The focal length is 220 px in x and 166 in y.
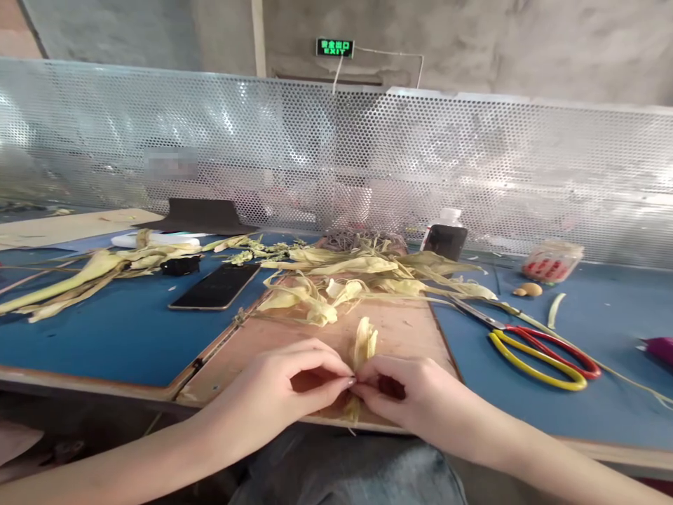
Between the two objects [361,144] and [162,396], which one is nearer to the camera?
[162,396]

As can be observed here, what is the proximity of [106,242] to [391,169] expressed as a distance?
710 millimetres

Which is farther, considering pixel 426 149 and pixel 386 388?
pixel 426 149

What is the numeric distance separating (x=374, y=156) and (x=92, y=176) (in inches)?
40.77

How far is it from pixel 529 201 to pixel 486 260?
24.4 cm

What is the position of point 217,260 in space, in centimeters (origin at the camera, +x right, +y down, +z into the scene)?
(-23.9, 2.1, 47.5)

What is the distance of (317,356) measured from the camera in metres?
0.184

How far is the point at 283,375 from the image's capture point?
0.547ft

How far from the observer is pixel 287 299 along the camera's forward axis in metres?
0.328

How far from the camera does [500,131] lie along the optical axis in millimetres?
512

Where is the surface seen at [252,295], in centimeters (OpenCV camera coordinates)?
(-12.9, 9.0, 36.0)

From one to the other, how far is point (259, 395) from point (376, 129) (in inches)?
27.59

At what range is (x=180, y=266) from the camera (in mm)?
406

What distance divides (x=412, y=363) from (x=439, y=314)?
7.33 inches

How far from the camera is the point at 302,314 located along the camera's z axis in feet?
1.061

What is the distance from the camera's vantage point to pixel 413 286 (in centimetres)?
38.4

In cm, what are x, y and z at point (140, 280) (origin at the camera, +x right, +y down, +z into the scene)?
(-31.9, 6.2, 39.5)

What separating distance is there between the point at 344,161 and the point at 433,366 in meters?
0.642

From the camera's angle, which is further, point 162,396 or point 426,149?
point 426,149

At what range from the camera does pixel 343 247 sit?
1.984 ft

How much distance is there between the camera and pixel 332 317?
0.303 metres
